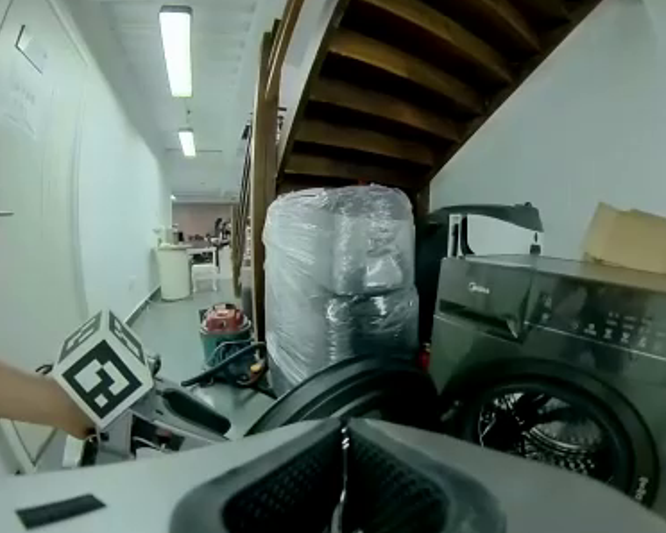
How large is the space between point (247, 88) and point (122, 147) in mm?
1363

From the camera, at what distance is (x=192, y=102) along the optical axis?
2.777 m

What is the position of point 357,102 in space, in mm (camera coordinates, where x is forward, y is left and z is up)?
(1371, -123, 905)

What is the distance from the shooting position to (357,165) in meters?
1.876

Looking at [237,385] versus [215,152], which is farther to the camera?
[215,152]

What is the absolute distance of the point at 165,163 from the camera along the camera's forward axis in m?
3.806

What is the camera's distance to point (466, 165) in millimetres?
1767

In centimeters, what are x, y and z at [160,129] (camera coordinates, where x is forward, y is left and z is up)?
(326.6, 241.6, 191.9)

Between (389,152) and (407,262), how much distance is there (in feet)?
3.244

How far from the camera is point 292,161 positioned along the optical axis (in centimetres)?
167.5

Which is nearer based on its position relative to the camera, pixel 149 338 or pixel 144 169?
pixel 149 338

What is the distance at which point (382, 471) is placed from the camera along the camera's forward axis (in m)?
0.080

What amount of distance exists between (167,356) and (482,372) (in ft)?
6.853

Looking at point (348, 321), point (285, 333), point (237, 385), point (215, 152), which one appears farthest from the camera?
point (215, 152)

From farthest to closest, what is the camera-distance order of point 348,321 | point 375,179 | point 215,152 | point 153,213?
point 215,152
point 153,213
point 375,179
point 348,321

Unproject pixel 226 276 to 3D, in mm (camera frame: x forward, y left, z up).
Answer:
(4336, 1758, -152)

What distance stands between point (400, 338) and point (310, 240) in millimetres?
554

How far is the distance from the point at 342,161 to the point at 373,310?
120.8 cm

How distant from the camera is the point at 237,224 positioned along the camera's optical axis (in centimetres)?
319.9

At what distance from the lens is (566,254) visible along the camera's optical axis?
1.197 meters

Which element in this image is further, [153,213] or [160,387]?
[153,213]

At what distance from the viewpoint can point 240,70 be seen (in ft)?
7.241

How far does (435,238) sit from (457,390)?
105.9 centimetres
